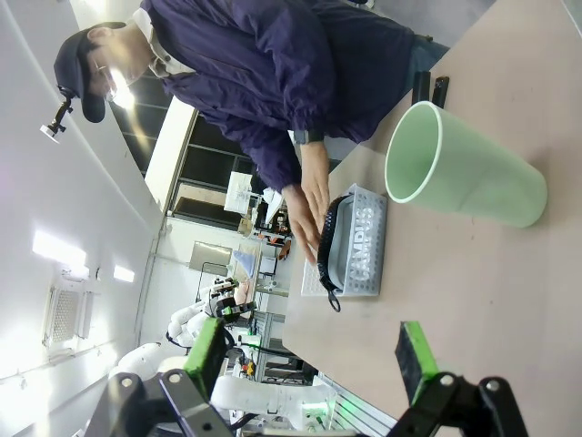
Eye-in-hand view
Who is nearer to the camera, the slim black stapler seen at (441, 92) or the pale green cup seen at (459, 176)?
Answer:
pale green cup
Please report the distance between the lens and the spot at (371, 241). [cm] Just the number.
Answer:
59.6
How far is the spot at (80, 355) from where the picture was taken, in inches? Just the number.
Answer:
112.7
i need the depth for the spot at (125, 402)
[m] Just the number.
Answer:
0.081
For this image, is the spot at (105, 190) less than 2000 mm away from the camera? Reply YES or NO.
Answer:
NO
